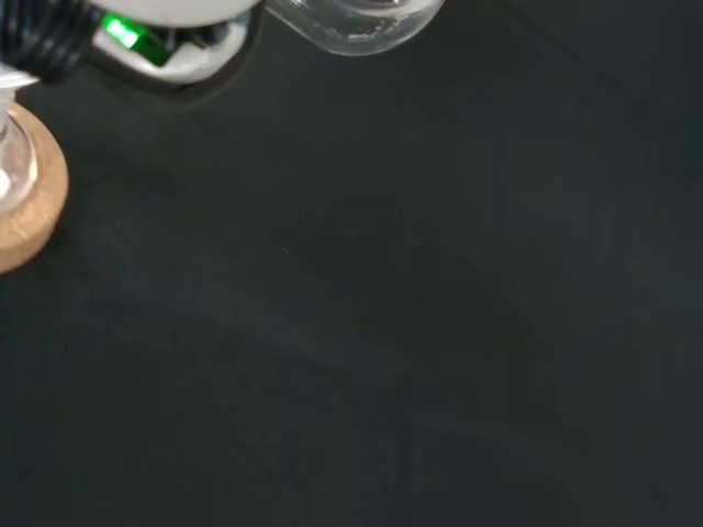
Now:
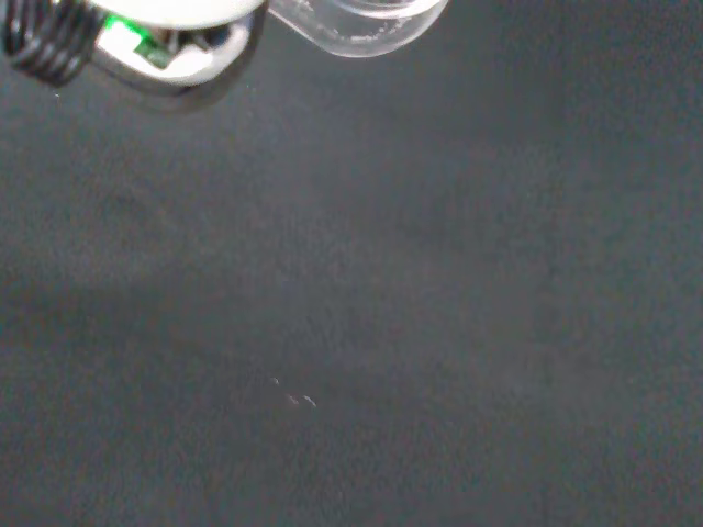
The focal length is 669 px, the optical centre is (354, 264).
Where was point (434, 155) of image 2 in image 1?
[361, 106]
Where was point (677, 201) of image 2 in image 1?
[501, 162]
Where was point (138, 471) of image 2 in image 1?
[191, 273]
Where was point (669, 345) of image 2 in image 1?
[489, 247]
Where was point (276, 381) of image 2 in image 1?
[268, 234]
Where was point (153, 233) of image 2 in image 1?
[188, 127]
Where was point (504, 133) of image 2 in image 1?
[404, 99]
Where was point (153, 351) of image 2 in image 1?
[193, 204]
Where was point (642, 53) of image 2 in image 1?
[489, 60]
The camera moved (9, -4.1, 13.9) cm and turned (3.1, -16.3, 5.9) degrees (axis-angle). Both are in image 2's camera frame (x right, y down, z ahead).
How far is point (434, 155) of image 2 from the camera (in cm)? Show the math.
In image 1: (361, 106)
Lens distortion: small
With the camera's turn undone = (361, 106) rotated by (-3.1, 16.3, -5.9) degrees = (540, 128)
Disparity in x = 540 - 434 = 106 px
Pixels from centre = 540 - 354 = 186 px
Depth = (focal length · move right - pixels from centre · move ahead) / disparity = (669 · 9 - 186 · 13.9) / 106 = (6021 - 2585.4) / 106 = 3435.6 / 106 = 32.4 cm
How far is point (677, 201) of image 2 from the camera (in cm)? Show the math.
In image 1: (501, 162)
Lens distortion: small
With the camera's turn undone = (501, 162) rotated by (-3.1, 16.3, -5.9) degrees = (706, 163)
Disparity in y = 163 - 201 = -38 px
Pixels from centre = 163 - 264 = -101 px
Depth = (focal length · move down - pixels from centre · move ahead) / disparity = (669 · (-4.1) - (-101) · 13.9) / (-38) = (-2742.9 - (-1403.9)) / (-38) = -1339 / (-38) = 35.2 cm
